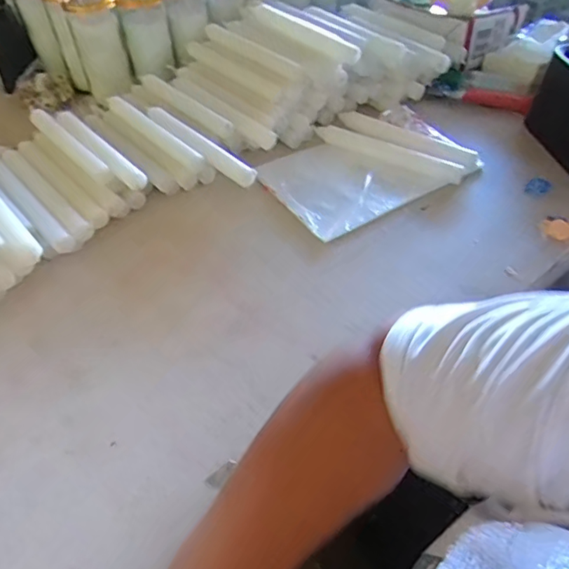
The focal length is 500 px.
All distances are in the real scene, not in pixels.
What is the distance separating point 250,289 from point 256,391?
11.6 centimetres

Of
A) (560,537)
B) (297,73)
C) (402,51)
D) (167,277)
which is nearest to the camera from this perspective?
(560,537)

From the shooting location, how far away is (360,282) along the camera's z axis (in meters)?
0.520

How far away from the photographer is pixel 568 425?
0.213m

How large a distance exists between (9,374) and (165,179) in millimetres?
274

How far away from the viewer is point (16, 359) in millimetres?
475

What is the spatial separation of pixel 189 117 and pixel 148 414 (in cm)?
41.4

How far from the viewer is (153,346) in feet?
1.559

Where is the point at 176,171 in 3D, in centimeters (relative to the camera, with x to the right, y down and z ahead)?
(-12.6, -13.3, 59.0)

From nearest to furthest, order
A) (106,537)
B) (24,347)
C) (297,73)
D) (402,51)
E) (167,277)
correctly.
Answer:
(106,537)
(24,347)
(167,277)
(297,73)
(402,51)

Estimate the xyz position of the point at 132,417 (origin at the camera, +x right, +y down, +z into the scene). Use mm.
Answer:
(-128, 112, 426)

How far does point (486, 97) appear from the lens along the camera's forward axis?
744 mm

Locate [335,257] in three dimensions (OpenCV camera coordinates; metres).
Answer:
(0.054, -0.029, 0.539)

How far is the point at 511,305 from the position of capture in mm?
281

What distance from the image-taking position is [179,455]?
406 mm

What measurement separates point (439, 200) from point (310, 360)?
0.897 feet

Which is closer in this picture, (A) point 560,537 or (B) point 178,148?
(A) point 560,537

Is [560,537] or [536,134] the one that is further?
[536,134]

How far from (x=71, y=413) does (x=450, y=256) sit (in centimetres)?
40.3

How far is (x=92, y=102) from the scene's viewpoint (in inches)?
29.99

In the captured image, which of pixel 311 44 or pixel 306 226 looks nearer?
pixel 306 226

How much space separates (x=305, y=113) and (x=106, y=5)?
0.330 m

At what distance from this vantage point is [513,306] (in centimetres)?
28.0
